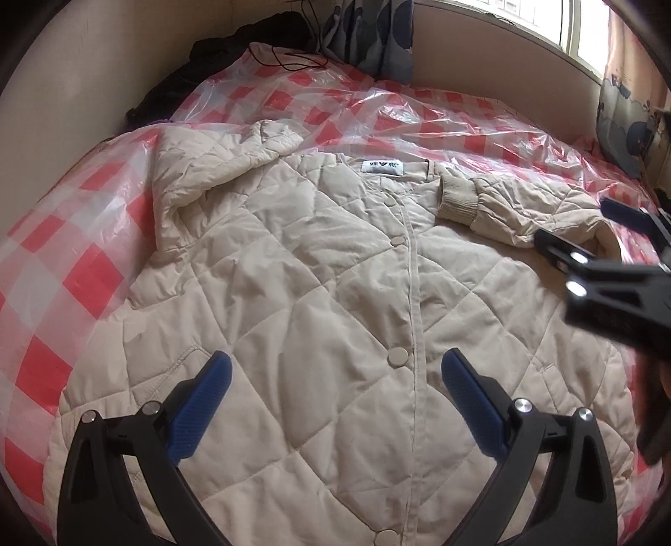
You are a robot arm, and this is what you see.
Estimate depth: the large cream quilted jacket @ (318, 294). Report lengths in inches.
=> around 8.6 in
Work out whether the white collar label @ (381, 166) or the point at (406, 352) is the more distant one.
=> the white collar label @ (381, 166)
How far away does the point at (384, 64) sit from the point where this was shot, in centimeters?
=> around 63.1 cm
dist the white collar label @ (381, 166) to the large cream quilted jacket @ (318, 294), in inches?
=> around 10.9 in
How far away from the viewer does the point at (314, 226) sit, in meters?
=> around 0.273 m
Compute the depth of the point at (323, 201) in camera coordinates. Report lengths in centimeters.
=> around 31.3 cm
